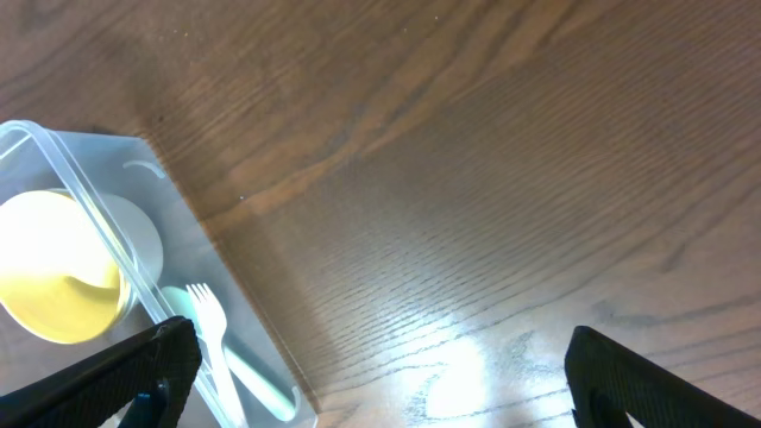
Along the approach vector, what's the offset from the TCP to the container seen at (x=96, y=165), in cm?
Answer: 21.4cm along the approach axis.
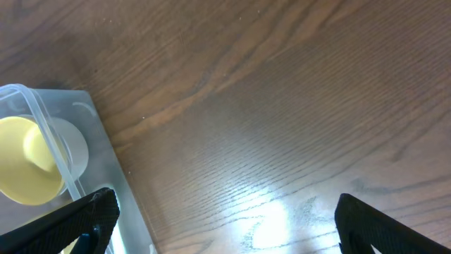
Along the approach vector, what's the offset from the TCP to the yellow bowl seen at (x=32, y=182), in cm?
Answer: 17.4cm along the approach axis.
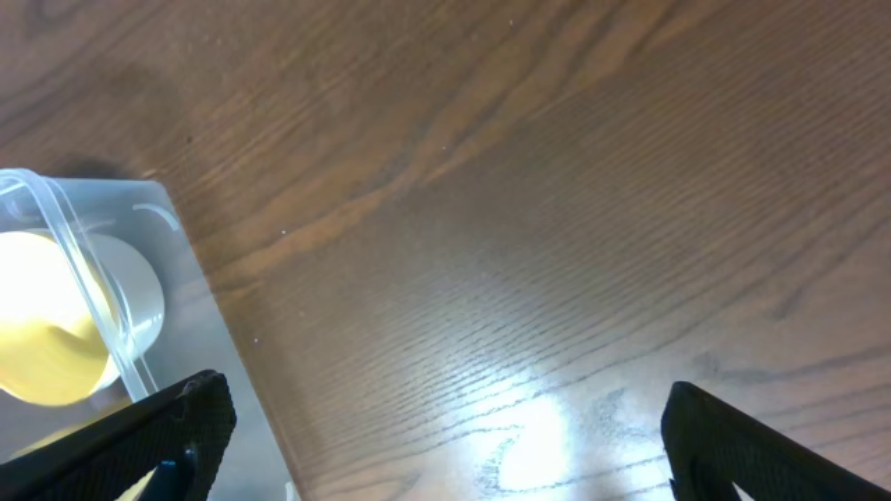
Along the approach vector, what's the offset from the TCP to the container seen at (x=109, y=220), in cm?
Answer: 18.0cm along the approach axis.
